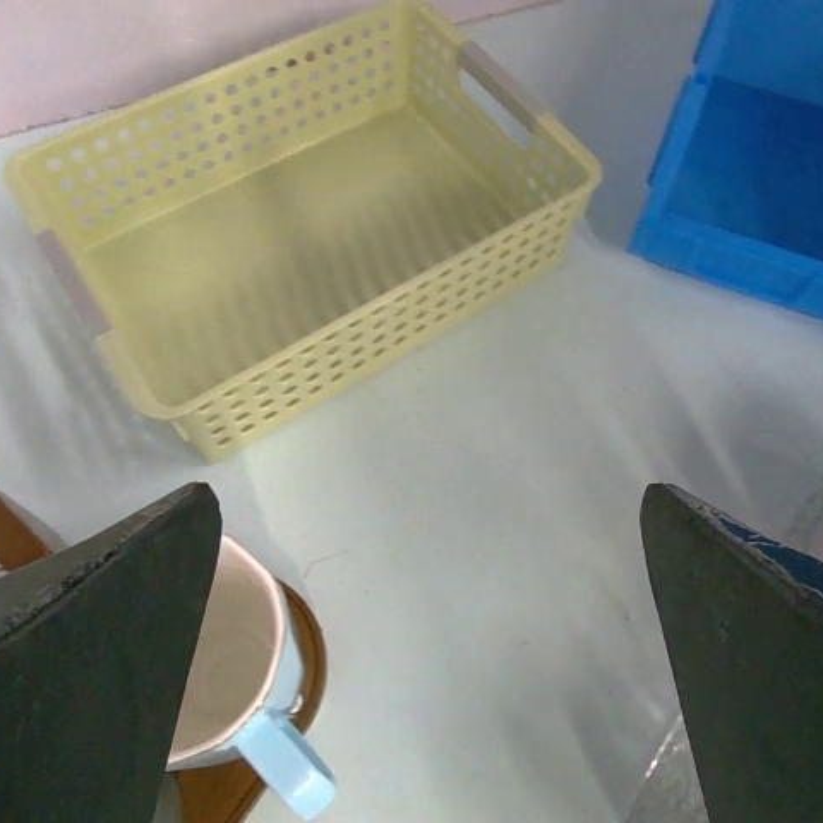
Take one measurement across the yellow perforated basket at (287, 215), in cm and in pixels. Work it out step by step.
True span ≈ 29.5 cm
Edges: (90, 323), (513, 82)
Apparent span = √((513 − 90)² + (323 − 82)²) = 487 px
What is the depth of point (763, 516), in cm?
42.9
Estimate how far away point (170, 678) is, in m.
0.122
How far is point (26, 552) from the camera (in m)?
0.330
